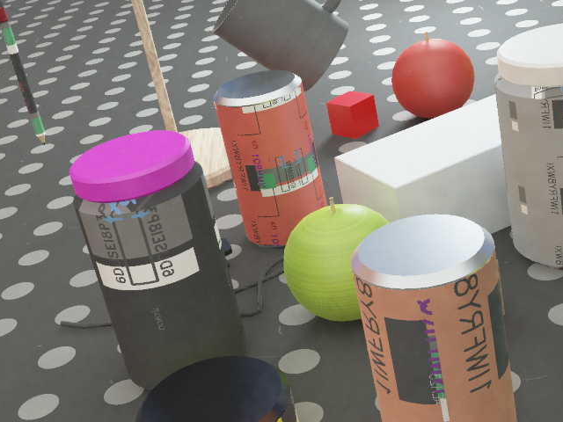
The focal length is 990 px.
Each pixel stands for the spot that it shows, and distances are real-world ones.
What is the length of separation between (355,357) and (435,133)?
20.3 centimetres

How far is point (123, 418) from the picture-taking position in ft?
1.940

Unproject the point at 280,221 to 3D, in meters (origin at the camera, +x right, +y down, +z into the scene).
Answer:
(-0.001, 0.007, 0.735)

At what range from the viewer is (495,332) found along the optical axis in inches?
17.72

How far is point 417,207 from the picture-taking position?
26.18 inches

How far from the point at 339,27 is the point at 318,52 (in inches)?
1.14

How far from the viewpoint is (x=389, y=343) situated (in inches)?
17.61

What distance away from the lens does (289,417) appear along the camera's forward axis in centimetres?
52.0

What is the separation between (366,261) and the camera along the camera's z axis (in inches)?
17.65

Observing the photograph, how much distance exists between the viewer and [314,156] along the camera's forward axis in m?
0.738

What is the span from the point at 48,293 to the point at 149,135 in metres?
0.224

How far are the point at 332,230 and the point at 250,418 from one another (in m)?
0.145

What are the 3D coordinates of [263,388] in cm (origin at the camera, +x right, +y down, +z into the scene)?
(-1.0, 9.4, 52.8)

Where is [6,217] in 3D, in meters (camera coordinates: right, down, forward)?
(-0.255, 0.006, 0.922)

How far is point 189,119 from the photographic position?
1.072 metres

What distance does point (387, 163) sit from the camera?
2.265 feet
